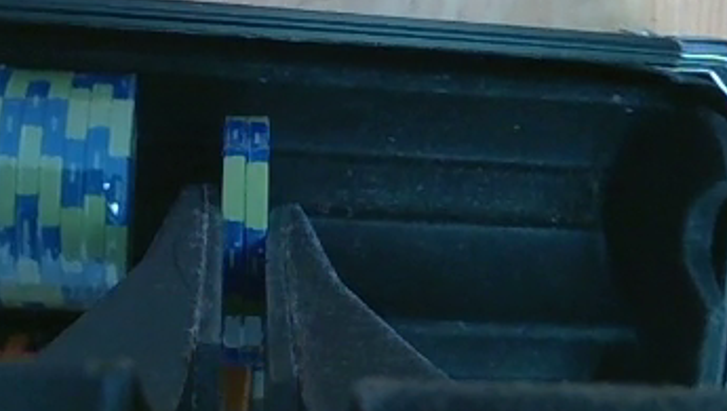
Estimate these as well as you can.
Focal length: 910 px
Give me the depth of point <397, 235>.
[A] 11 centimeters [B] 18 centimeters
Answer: [B] 18 centimeters
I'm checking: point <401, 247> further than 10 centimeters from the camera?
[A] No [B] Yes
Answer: [B] Yes
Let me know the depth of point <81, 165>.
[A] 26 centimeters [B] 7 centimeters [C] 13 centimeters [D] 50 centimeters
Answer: [C] 13 centimeters
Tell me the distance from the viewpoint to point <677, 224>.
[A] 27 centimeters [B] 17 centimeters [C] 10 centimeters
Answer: [B] 17 centimeters
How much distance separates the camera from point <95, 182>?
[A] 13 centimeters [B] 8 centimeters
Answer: [A] 13 centimeters
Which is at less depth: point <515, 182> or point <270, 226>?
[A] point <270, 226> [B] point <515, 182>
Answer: [A] point <270, 226>
